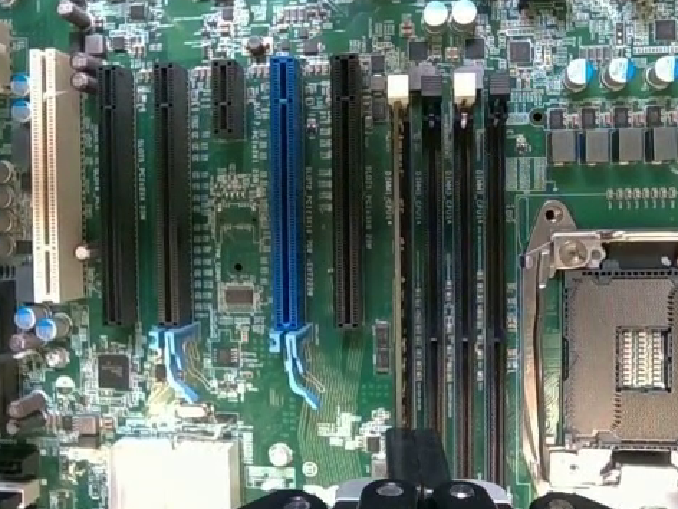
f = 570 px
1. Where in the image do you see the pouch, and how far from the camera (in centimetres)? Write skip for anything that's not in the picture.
skip
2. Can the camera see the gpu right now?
No.
3. Give an estimate of the distance between the point at (389, 105) and the green motherboard located at (240, 240). Use centimetres. A rough figure will do. Write skip for anything that's not in the picture.
Estimated: 7 cm.
